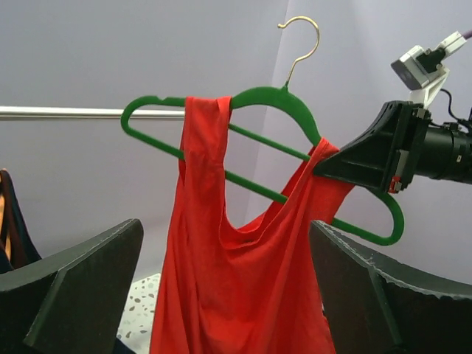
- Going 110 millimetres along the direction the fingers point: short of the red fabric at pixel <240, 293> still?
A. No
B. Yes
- A
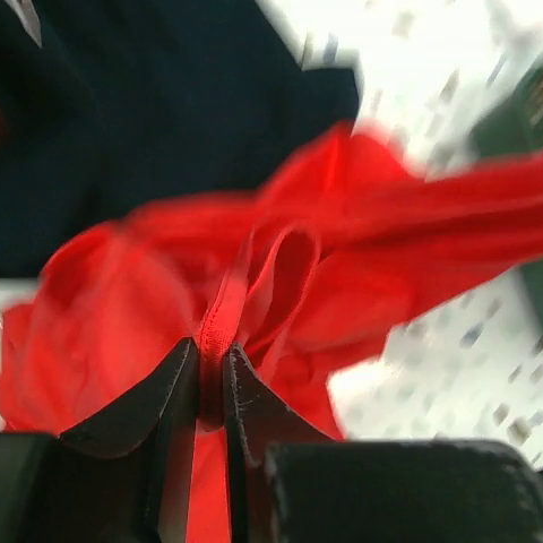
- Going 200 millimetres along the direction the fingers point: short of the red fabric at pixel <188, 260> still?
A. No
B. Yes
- A
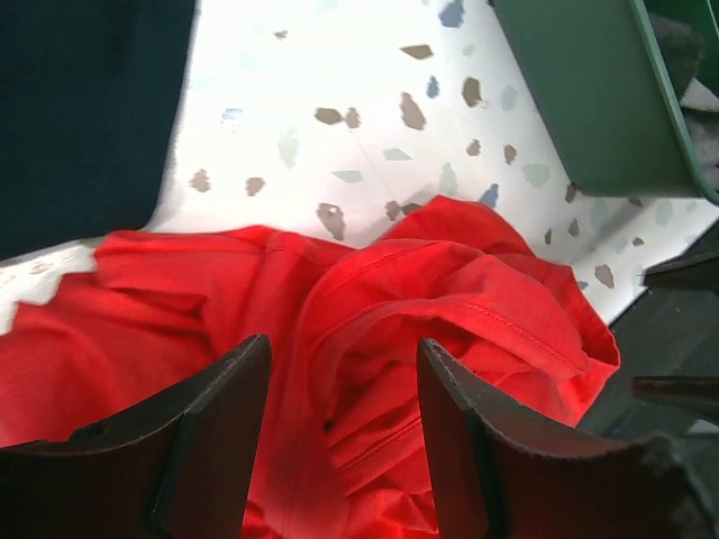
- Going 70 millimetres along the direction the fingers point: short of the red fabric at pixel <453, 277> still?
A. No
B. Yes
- A
